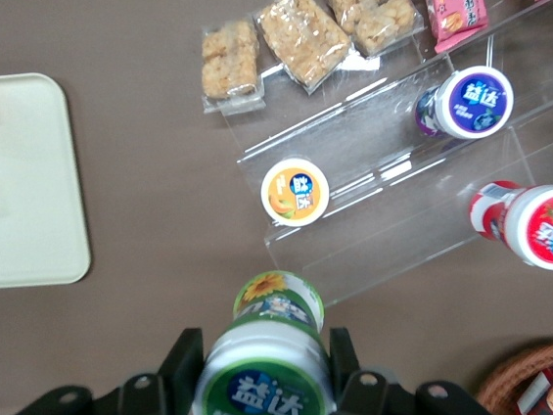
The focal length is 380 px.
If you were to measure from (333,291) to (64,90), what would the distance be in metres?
0.412

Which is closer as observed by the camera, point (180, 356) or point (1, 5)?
point (180, 356)

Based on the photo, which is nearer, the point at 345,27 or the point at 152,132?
the point at 345,27

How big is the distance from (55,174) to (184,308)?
0.240 meters

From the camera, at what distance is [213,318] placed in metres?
0.505

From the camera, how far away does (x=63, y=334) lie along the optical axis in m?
0.524

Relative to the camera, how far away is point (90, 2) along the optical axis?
1.523 ft

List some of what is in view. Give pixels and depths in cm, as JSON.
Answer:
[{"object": "green gum", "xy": [260, 393], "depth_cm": 13.5}]

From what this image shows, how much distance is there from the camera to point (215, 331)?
50.7 centimetres

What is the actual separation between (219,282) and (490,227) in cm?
33.2

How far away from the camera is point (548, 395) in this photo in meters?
0.407

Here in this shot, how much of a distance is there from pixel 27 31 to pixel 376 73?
428mm

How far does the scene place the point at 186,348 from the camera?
0.128 meters

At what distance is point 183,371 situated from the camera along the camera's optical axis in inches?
4.77

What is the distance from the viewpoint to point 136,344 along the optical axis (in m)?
0.518

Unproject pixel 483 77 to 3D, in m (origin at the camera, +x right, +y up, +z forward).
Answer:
(0.158, 0.099, 0.281)

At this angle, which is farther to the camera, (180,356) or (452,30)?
(452,30)

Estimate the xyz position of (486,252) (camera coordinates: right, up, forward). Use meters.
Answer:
(0.268, -0.057, 0.466)
